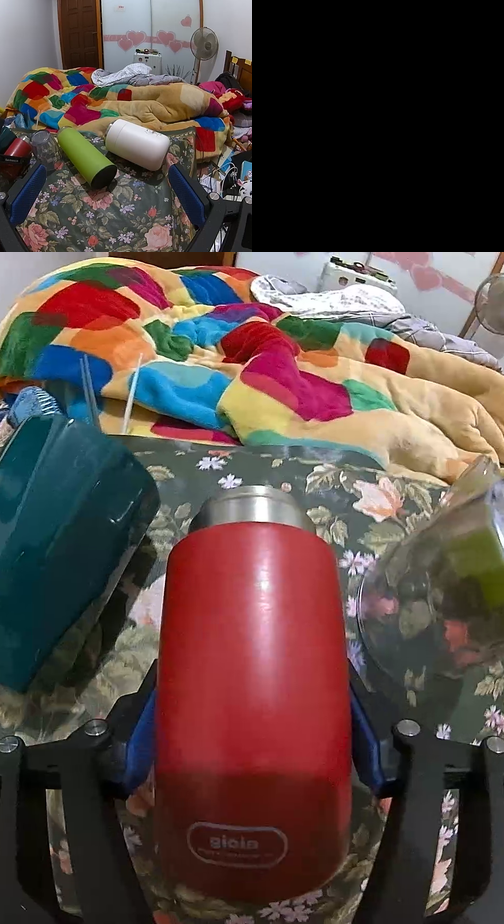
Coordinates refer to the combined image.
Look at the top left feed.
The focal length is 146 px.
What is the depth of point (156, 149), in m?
0.27
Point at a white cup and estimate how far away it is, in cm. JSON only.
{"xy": [137, 147], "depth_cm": 28.7}
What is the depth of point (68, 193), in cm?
28.0
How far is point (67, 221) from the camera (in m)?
0.23
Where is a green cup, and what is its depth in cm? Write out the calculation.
Position in the image: (86, 156)
Edge pixels: (74, 167), (94, 146)
Size in pixels = sqrt((94 - 74)^2 + (167 - 146)^2) = 29 px
Actual size: about 6.1 cm
Distance from the camera = focal length * actual size / size in pixels = 146 * 6.1 / 29 = 30.7 cm
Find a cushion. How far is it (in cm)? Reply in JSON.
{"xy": [98, 227], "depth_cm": 21.8}
